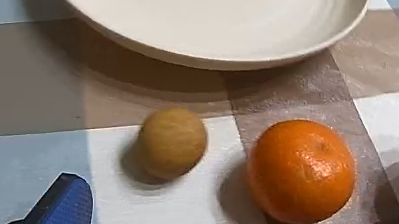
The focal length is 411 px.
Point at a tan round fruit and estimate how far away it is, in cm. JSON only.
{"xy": [173, 152], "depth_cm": 16.4}
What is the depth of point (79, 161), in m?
0.173
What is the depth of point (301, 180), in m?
0.160
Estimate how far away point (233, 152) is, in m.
0.199
